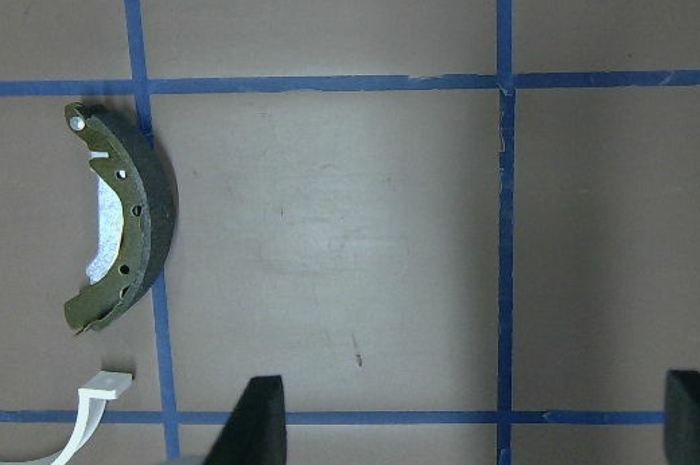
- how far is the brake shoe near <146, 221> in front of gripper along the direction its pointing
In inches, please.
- The along-axis distance from the fingertips to the brake shoe near <146, 221> works out to 9.3 inches.
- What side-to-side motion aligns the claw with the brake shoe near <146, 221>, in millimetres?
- Lining my fingers up with the brake shoe near <146, 221> takes a sideways move of 190 millimetres to the left.
